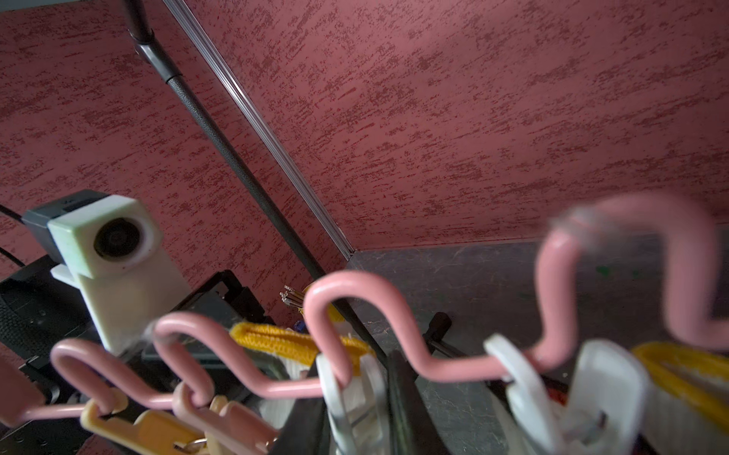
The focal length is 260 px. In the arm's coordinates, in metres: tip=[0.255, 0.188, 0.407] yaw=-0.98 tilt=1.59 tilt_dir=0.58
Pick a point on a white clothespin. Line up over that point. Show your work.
White clothespin: pixel (336, 400)
Spot straight below the gripper: (361, 368)
Error right in the picture ≈ 0.002 m
Error up in the picture ≈ -0.021 m
Picture right, in the arm's axes = (cos(yaw), sin(yaw)) = (cos(-0.98), sin(-0.98)) = (0.557, -0.830)
Picture up, in the arm's axes = (-sin(yaw), cos(yaw)) = (0.830, 0.557)
Move = error right · picture right + error up · picture up = 0.002 · (0.557, -0.830) + (-0.021) · (0.830, 0.557) = (-0.016, -0.013) m
Goal = tip + move = (0.255, 0.188) + (-0.016, -0.013) = (0.239, 0.175) m
Length of the move = √((-0.016)² + (-0.013)²) = 0.021 m
Lined up already (within 0.02 m)? 0.021 ≥ 0.02, so no
